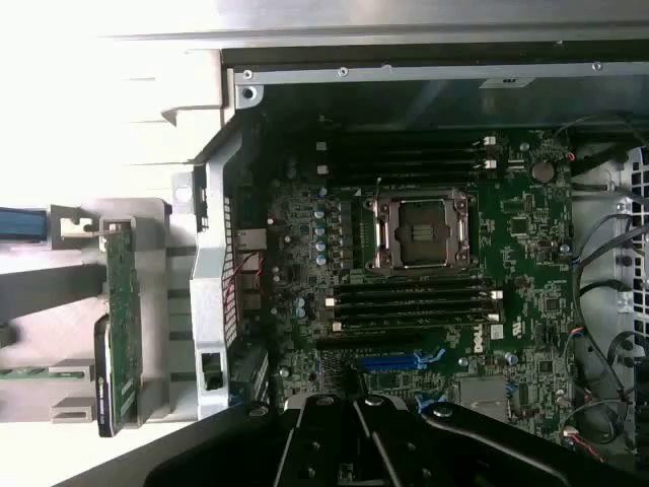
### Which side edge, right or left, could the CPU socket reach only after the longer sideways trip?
Left

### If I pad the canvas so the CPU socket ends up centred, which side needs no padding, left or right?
Left

